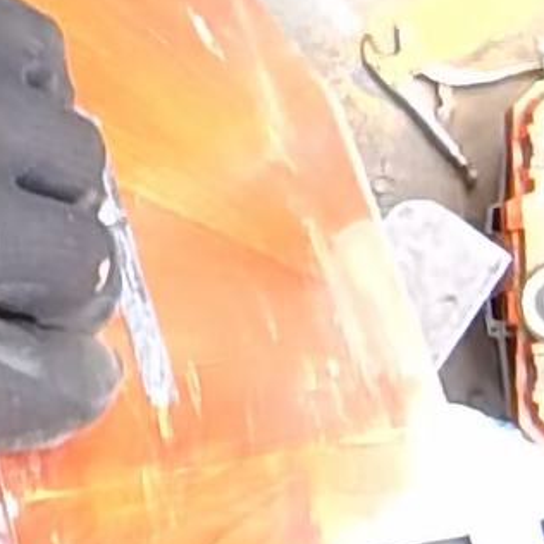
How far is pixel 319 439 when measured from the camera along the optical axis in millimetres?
495

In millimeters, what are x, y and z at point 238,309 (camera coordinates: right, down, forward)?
(-13, 15, 449)

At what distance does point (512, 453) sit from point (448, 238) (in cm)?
33.2

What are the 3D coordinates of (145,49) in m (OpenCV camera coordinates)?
(-0.054, -0.094, 0.450)

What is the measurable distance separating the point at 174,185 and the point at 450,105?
0.942 m

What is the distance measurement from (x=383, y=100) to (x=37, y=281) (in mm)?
1142

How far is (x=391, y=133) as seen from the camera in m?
1.329

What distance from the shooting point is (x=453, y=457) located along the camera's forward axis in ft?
4.150

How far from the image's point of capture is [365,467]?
1.882 feet

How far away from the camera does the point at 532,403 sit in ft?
3.600

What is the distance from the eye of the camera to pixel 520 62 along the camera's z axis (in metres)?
1.305

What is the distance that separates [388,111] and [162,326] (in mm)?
1014

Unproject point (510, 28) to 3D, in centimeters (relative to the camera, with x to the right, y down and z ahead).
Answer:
(30.2, -30.8, 131.7)

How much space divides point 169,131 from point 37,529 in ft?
0.775

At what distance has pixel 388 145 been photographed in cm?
133.1

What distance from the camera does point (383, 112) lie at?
132.9cm

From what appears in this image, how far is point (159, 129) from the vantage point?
43.2cm
